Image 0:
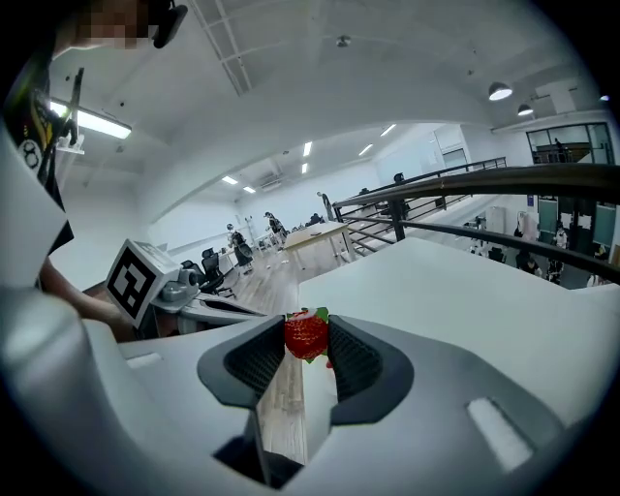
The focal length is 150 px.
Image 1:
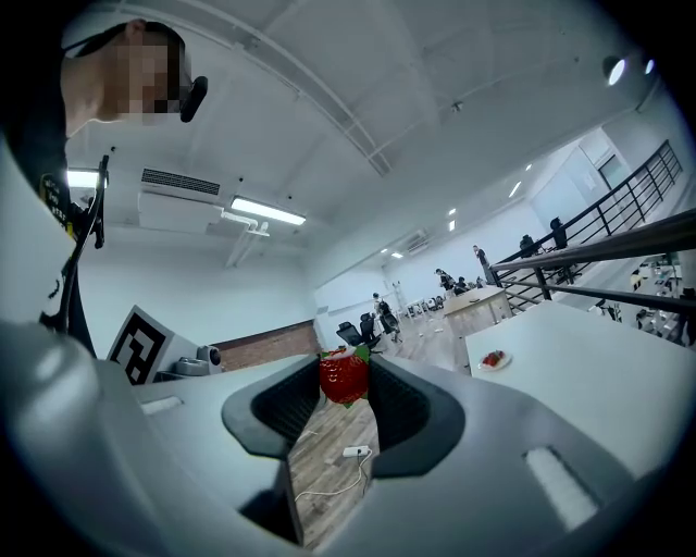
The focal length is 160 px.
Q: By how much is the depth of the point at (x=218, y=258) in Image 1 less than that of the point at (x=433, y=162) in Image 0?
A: 73 cm
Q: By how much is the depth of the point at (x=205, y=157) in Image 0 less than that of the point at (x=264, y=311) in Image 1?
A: 109 cm
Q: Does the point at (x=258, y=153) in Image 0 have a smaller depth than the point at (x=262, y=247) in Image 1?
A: Yes
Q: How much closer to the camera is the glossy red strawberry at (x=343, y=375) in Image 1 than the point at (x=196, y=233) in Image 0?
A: 364 cm
